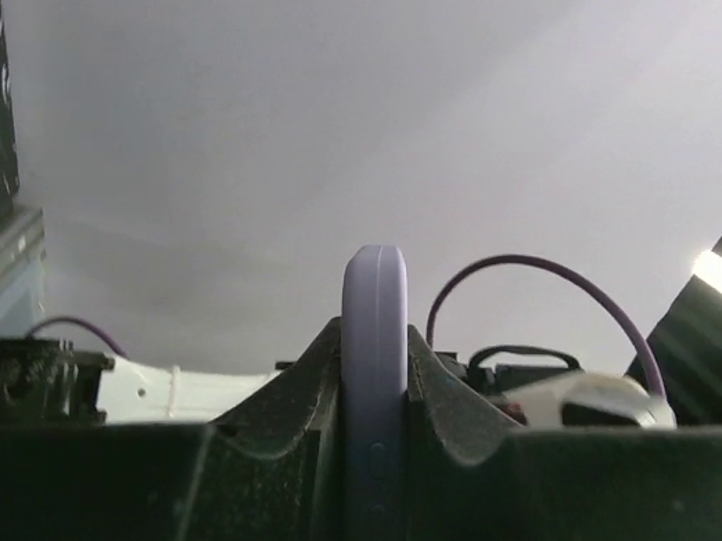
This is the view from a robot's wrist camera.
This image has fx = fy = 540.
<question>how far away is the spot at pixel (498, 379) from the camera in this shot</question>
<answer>Approx. 32.5 centimeters.</answer>
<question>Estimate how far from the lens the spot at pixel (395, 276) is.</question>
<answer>Approx. 11.2 centimeters.</answer>
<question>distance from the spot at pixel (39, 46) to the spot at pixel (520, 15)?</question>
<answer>Approx. 53.8 centimeters.</answer>
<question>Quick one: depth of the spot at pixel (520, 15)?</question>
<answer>Approx. 62.1 centimeters.</answer>
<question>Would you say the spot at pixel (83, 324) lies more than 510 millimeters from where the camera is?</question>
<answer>Yes.</answer>
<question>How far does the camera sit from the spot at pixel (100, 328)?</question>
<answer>Approx. 78.4 centimeters.</answer>
